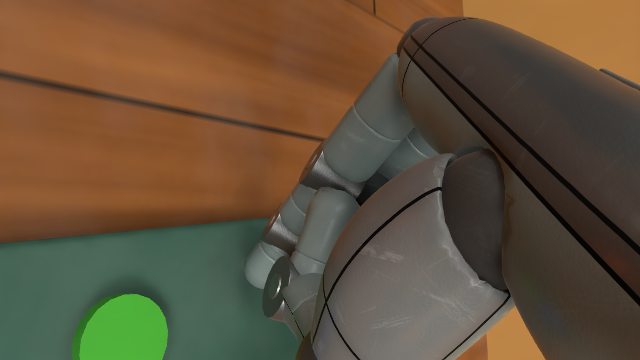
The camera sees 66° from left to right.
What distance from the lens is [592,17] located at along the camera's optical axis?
22.42 inches

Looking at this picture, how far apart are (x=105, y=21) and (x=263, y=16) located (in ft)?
0.275

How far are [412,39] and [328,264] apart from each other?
6.5 centimetres

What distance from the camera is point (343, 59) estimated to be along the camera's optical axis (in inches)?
11.44

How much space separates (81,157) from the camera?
16.6 cm

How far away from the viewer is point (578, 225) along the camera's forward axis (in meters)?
0.067

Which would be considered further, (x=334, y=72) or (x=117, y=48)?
(x=334, y=72)

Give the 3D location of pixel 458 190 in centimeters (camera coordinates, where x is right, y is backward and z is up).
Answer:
(2.5, -8.8, -0.2)

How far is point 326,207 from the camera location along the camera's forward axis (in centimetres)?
15.2

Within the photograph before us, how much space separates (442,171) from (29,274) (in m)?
0.121

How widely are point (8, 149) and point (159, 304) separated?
0.069 meters

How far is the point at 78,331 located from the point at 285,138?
0.128 m

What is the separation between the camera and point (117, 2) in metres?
0.182

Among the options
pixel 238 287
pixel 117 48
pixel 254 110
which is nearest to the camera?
pixel 117 48

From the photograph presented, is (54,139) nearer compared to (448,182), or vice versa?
(448,182)

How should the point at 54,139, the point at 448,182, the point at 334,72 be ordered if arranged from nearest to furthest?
the point at 448,182 → the point at 54,139 → the point at 334,72

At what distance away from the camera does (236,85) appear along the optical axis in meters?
0.223

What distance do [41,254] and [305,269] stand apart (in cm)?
7.8

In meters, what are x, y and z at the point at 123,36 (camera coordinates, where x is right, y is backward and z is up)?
(-0.072, -0.182, 0.053)

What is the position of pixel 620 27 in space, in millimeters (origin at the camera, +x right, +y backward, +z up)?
(333, -551, 169)

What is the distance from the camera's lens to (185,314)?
181 millimetres

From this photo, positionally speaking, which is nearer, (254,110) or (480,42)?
(480,42)

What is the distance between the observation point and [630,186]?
0.065m
